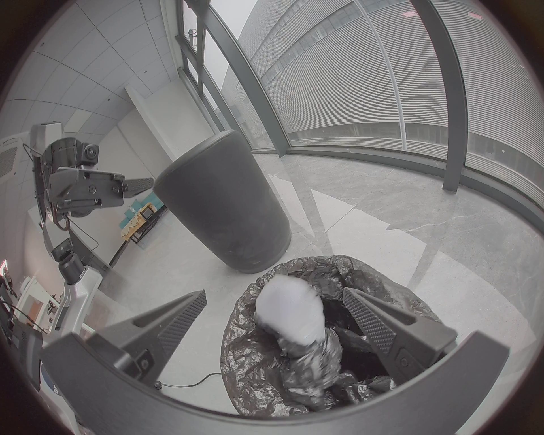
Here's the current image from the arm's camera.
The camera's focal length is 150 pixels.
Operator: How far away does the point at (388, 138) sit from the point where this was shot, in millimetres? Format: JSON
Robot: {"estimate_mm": 594}
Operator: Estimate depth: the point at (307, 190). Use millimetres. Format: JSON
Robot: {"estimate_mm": 812}
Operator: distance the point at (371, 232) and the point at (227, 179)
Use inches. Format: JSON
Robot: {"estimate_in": 18.7}
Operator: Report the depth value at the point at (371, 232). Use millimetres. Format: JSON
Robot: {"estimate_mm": 437}
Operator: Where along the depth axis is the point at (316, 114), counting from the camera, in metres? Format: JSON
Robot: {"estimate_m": 0.920}
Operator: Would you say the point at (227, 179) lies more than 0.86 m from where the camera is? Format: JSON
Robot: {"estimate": false}
